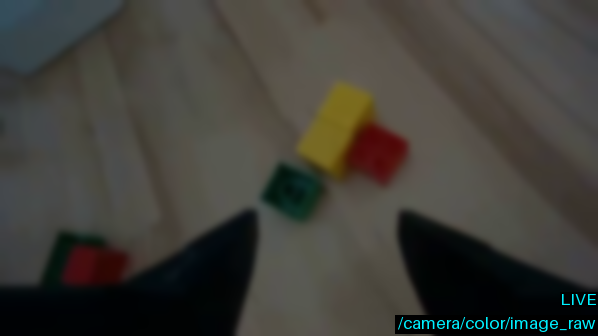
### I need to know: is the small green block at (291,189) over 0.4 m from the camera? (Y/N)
N.

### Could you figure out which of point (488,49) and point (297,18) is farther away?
Point (297,18).

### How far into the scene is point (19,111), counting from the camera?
Approximately 0.38 m.

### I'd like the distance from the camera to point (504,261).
Approximately 0.07 m.

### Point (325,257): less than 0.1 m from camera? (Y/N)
N.

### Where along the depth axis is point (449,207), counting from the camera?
Approximately 0.20 m.

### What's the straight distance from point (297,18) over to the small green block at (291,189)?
Approximately 0.17 m.

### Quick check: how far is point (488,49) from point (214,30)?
Approximately 0.25 m.

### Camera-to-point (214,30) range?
Approximately 0.32 m.

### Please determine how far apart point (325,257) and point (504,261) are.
Approximately 0.16 m.

